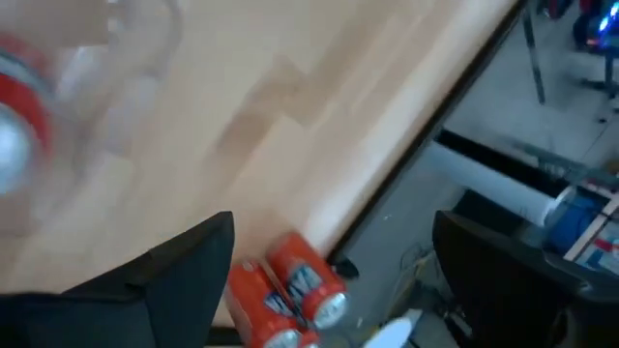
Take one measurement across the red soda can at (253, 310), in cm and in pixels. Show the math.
True size ≈ 6.4 cm
Opposite edges: (234, 321), (281, 297)
Size in the image = √((281 - 234)² + (321 - 297)²) = 53 px
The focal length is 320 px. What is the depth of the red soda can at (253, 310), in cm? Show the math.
Depth = focal length · true size / size in the image = 320 · 6.4 / 53 = 38.6 cm
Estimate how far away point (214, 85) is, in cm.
31.6
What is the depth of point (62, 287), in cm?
33.3
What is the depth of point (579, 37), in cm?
251.6
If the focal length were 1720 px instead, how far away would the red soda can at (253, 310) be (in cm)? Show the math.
Depth = focal length · true size / size in the image = 1720 · 6.4 / 53 = 207.7 cm
